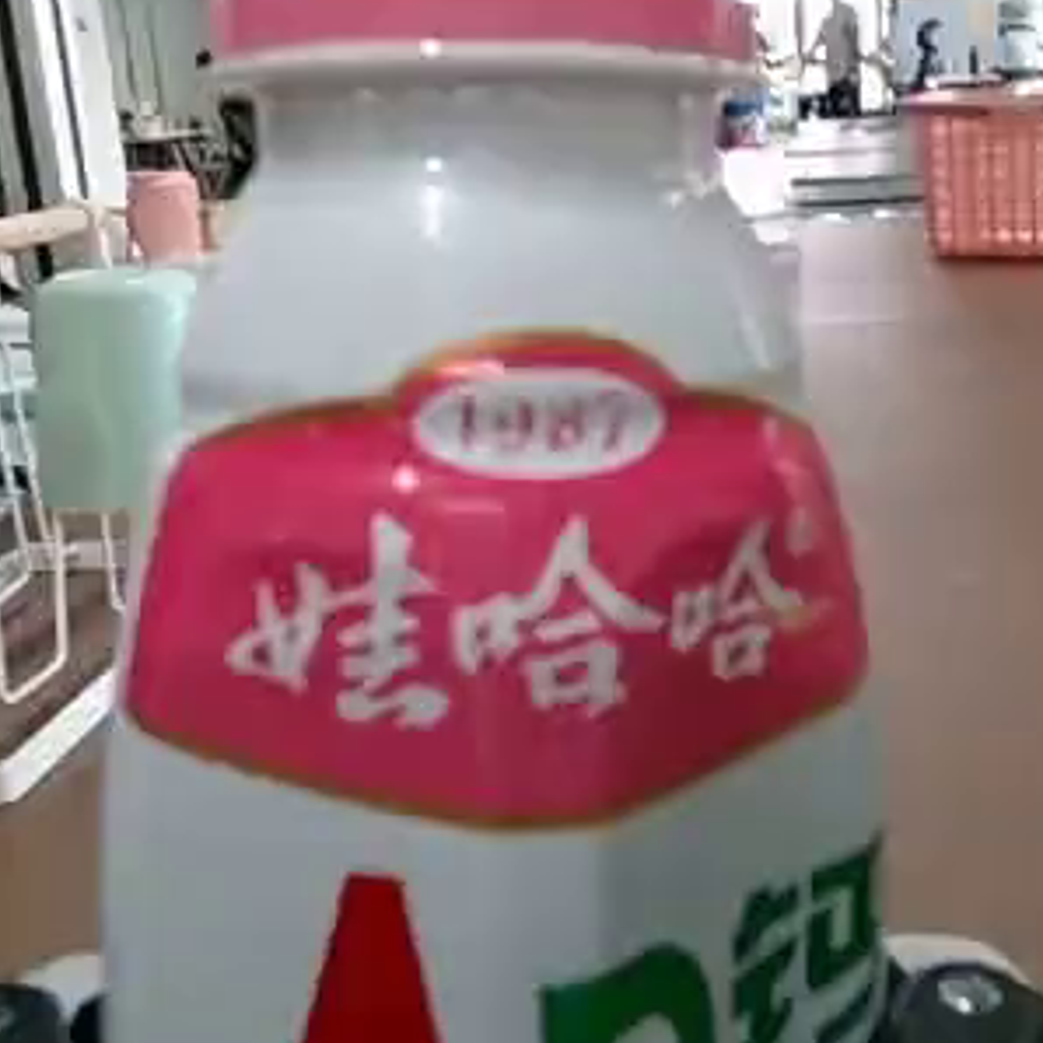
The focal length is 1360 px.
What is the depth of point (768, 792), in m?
0.092
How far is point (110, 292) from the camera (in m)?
0.489
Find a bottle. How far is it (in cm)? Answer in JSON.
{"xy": [488, 852], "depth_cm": 8.2}
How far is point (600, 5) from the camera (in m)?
0.088
